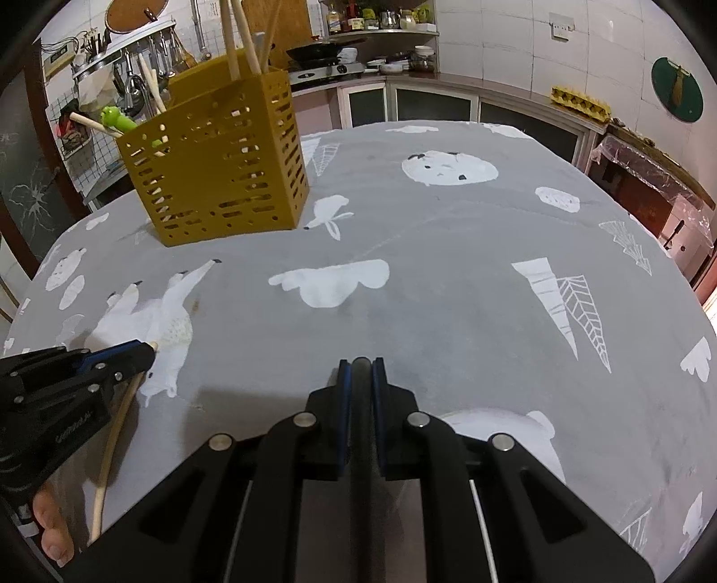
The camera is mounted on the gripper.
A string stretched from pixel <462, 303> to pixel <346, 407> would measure 10.1 centimetres.
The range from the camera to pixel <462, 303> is 15.7 centimetres.
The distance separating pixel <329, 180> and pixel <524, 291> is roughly 21.2 centimetres.
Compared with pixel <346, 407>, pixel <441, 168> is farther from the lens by 18.4 centimetres.
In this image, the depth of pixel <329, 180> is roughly 26.8 centimetres.
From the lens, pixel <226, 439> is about 6.5 centimetres away.
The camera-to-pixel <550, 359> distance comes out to 12.4 centimetres.
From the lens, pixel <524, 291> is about 15.7 centimetres away.
